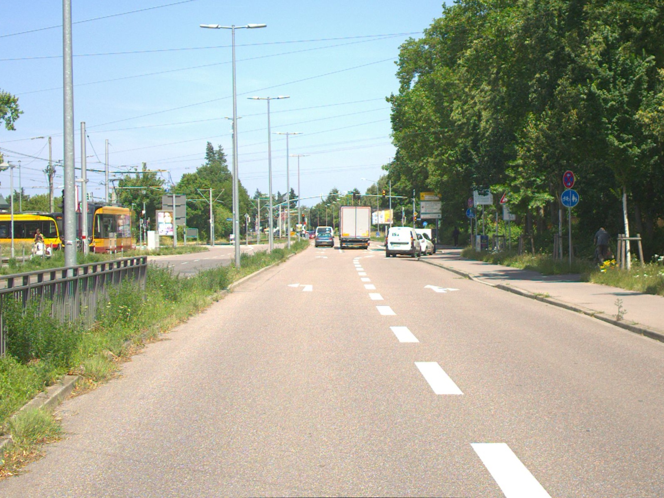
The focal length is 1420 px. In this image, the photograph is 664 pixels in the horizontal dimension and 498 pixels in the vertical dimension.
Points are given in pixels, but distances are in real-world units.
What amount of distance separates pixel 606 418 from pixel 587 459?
2098 millimetres

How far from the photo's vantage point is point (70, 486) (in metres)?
8.35

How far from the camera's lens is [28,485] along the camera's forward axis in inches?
331

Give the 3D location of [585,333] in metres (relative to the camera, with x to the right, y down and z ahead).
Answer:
(3.70, 1.23, 20.74)

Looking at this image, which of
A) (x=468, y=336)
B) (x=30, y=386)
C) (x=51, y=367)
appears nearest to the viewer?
(x=30, y=386)

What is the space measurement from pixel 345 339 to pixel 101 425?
8680 millimetres

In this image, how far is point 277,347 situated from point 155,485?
9465 mm

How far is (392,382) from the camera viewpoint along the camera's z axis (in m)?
14.1

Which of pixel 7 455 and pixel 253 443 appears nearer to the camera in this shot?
pixel 7 455

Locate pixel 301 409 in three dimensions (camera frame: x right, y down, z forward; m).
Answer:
(-0.25, 1.34, 11.95)

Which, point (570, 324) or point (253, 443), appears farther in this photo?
point (570, 324)

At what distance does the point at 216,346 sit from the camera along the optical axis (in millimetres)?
18108

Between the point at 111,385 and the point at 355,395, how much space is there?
2400 mm

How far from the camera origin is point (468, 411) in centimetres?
1184

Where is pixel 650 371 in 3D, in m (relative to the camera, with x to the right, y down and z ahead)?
(3.46, 1.32, 15.42)

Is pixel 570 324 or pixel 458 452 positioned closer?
pixel 458 452

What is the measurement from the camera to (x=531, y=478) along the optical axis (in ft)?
28.9

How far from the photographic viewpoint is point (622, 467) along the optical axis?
30.5 feet

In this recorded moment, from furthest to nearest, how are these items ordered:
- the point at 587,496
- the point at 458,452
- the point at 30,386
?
the point at 30,386
the point at 458,452
the point at 587,496

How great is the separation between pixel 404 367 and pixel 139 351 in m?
3.31

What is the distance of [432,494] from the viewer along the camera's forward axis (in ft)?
27.2

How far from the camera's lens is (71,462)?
9237 millimetres

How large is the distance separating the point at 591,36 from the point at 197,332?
115 ft
